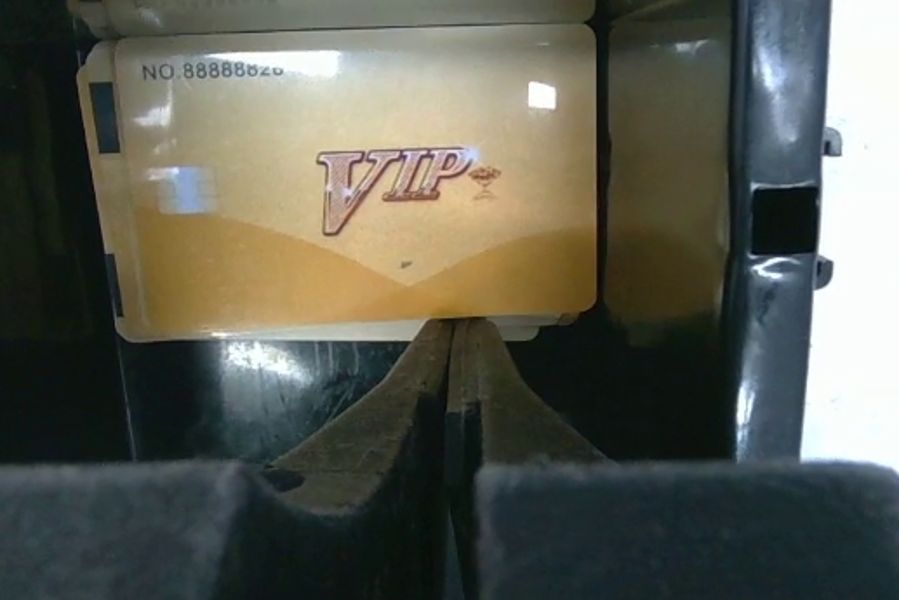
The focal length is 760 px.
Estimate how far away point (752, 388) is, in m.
0.089
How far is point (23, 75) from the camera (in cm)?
13.6
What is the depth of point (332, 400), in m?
0.165
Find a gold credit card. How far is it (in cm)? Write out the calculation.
Pixel: (350, 185)
Opposite edges: (98, 190), (595, 177)
Apparent span = √((595 - 98)² + (190 - 177)²) = 497 px
Actual span ≈ 9.4 cm
Depth = focal length · actual span / apparent span = 760 · 9.4 / 497 = 14.4 cm
